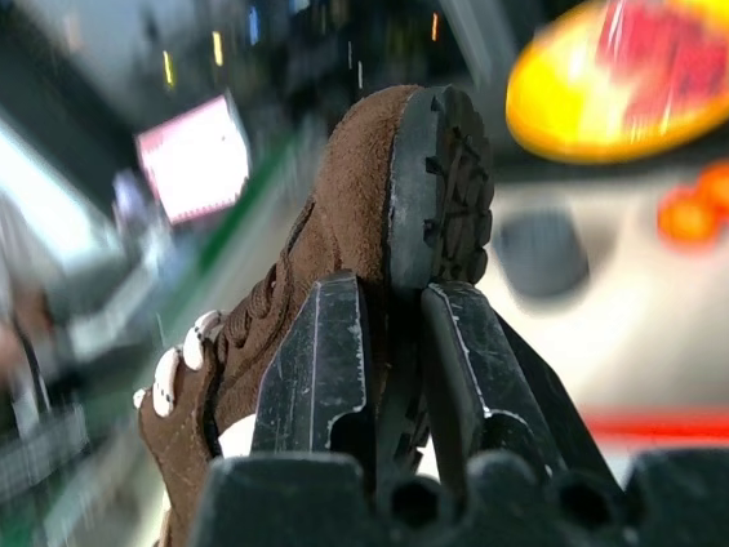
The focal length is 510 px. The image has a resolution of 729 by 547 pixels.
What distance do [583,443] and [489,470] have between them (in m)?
0.014

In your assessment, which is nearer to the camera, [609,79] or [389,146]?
[389,146]

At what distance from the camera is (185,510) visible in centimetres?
13.2

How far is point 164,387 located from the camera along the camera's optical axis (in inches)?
5.43

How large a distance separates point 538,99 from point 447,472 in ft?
1.266

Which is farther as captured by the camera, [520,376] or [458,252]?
[458,252]

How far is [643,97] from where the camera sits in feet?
1.162

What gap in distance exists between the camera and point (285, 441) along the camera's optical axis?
61 mm

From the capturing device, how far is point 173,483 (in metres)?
0.136

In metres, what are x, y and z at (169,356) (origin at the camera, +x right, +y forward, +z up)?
(-0.055, 0.141, -0.023)

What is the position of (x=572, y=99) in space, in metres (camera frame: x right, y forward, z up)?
(0.158, 0.388, 0.132)

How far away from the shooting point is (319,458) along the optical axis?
56 mm

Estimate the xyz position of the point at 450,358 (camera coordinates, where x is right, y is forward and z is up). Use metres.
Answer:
(0.013, 0.075, -0.012)

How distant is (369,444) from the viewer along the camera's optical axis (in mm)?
65

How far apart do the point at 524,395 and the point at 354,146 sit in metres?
0.071

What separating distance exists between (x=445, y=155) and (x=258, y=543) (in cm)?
8.3

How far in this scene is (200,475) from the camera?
5.04 inches

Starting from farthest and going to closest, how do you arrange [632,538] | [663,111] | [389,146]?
[663,111] > [389,146] > [632,538]

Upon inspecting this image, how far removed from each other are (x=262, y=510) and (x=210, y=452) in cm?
8.5

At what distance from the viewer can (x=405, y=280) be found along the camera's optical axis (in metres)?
0.102

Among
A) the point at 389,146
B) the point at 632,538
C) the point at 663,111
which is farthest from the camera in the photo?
the point at 663,111

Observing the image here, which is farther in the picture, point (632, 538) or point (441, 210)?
point (441, 210)

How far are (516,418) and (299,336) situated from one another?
1.31 inches
